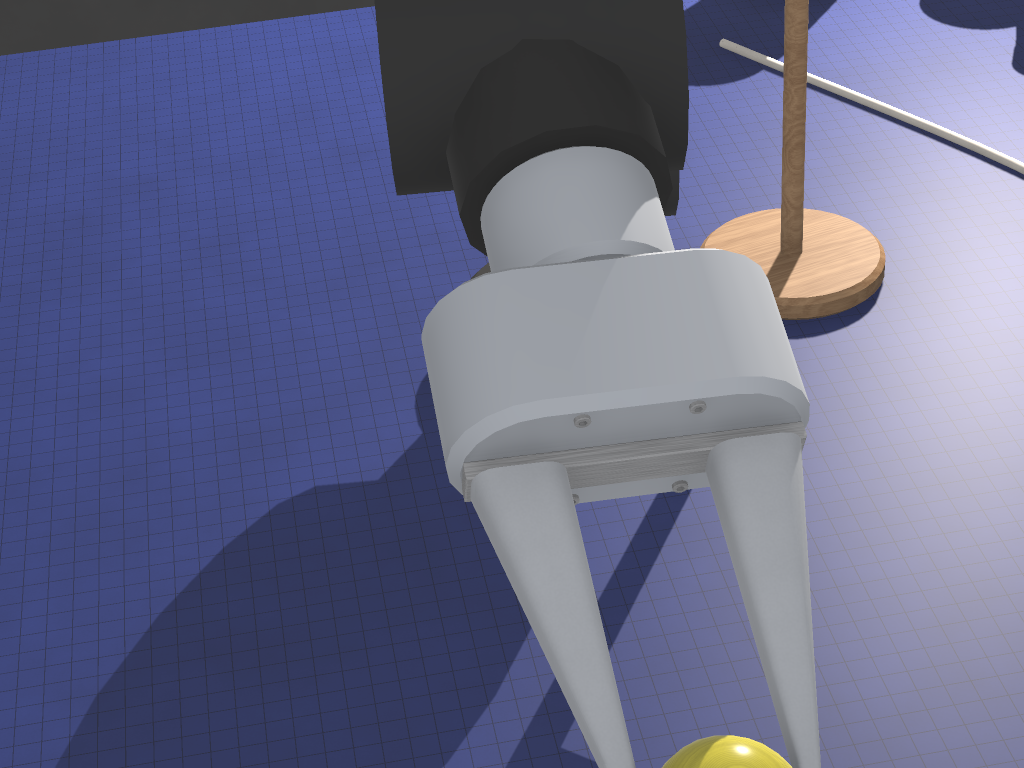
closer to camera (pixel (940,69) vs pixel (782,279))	pixel (782,279)
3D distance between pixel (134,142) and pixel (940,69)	53.3 cm
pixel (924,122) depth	117.0 cm
